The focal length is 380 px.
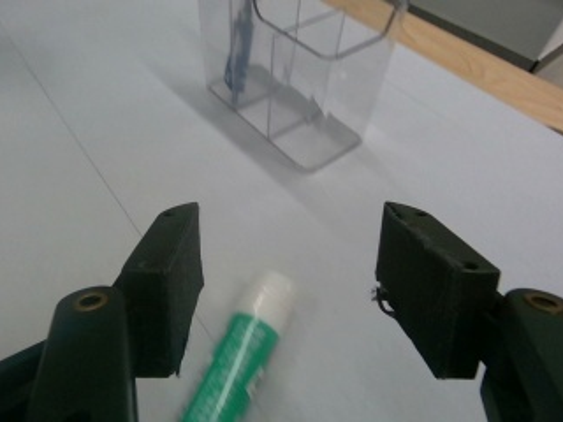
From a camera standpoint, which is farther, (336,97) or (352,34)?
(352,34)

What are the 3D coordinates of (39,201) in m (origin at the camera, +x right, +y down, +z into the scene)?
(-0.153, -0.006, 0.231)

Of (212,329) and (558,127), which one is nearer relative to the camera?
(212,329)

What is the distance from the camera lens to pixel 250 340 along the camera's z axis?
166mm

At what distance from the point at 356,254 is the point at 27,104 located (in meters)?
0.273

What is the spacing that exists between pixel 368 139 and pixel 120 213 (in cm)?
18.1

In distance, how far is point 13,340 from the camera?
0.180 meters

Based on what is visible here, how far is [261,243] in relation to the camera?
226 mm

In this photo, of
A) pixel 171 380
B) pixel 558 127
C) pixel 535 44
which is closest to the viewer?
pixel 171 380

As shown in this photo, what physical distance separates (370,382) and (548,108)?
31.8 centimetres

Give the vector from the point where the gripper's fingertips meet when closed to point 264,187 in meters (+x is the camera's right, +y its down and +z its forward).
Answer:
(-0.013, -0.022, 0.140)

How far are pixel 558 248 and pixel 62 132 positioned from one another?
338 millimetres

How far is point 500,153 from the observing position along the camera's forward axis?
0.946 feet

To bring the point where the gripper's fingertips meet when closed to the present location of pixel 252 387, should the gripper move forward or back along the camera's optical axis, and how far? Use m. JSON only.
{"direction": "forward", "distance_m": 0.047}

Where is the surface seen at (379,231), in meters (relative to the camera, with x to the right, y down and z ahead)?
(0.059, 0.012, 0.238)

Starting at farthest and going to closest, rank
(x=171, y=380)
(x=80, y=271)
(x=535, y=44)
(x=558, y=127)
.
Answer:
(x=535, y=44) > (x=558, y=127) > (x=80, y=271) > (x=171, y=380)

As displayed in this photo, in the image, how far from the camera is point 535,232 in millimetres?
246

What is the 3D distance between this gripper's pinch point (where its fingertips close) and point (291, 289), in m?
0.080

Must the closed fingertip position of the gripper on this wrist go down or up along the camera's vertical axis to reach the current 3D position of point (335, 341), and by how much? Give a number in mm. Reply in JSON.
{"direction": "down", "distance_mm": 60}

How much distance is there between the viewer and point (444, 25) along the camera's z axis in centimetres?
163.7

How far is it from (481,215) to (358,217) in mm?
80

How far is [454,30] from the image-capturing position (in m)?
1.616

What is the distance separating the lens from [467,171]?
275 millimetres

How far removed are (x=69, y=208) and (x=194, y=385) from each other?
0.444ft

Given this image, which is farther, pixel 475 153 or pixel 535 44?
pixel 535 44

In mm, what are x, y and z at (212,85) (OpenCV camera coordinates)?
(-56, -101, 304)

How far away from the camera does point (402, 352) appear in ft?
0.637
